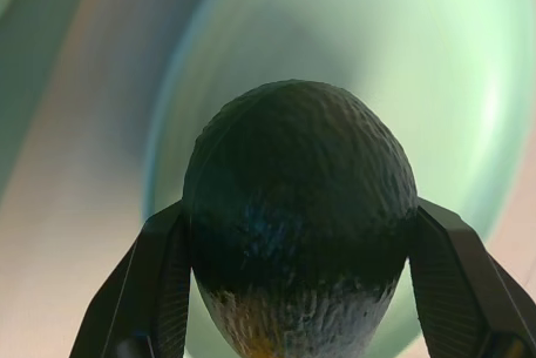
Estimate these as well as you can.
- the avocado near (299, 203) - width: 53 mm
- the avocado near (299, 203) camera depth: 93 mm
